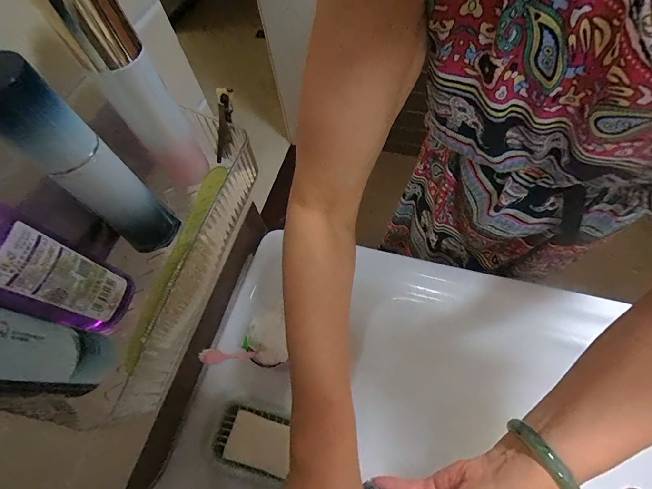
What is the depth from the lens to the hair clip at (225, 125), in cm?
28.2
